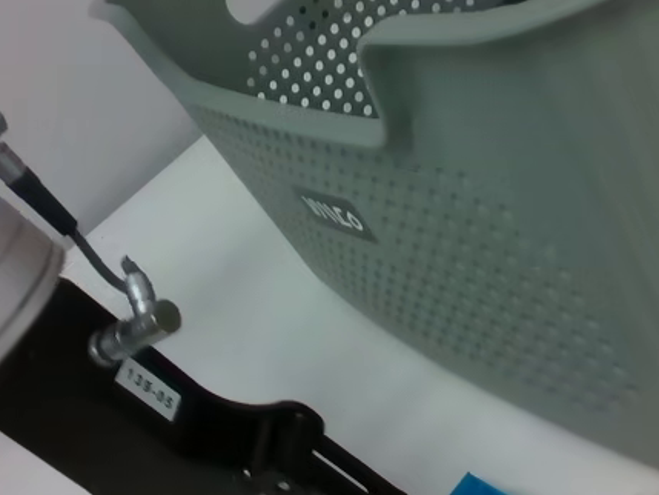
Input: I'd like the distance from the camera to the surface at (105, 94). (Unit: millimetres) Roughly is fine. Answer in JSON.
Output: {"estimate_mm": 760}
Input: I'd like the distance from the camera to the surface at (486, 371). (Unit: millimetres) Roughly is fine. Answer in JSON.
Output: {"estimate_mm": 359}
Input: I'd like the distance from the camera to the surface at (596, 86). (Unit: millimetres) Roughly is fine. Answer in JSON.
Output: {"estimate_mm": 192}
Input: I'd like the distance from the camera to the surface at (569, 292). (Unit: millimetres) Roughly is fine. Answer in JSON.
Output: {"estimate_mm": 259}
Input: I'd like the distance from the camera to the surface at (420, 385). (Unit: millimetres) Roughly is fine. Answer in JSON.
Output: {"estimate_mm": 418}
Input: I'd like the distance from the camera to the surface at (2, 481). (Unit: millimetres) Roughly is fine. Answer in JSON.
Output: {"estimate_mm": 555}
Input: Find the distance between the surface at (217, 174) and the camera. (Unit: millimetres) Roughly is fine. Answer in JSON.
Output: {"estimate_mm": 714}
